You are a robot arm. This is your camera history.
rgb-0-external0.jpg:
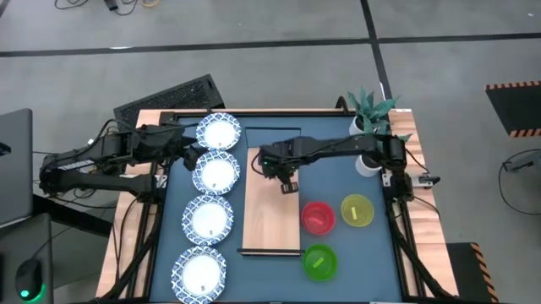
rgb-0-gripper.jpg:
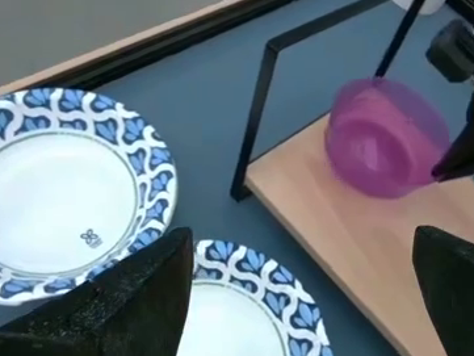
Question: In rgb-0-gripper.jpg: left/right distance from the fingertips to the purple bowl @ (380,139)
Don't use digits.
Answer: Nine centimetres right

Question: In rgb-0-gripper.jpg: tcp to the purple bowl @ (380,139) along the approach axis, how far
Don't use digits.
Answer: Twenty-seven centimetres

